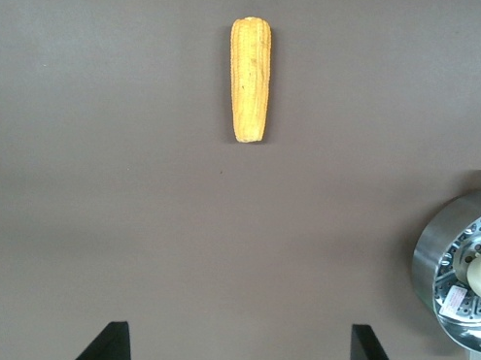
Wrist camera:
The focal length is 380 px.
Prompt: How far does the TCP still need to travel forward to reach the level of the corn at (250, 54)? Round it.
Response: 33 cm.

